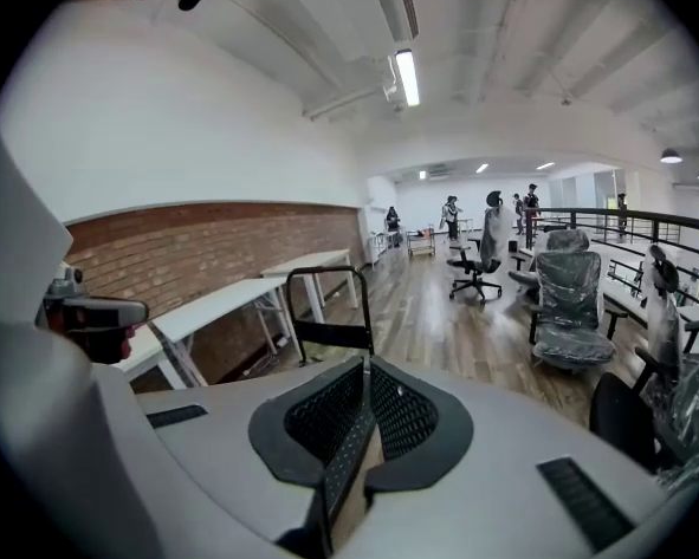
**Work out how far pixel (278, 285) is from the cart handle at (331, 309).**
The distance is about 133 cm.

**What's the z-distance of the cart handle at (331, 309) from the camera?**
Depth: 238 cm.

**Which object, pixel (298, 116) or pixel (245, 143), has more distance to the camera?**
Pixel (298, 116) sits farther back.

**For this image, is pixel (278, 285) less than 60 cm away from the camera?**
no

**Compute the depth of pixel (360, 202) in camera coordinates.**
Approximately 370 cm.

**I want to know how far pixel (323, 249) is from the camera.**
The camera is 268 cm from pixel (323, 249).

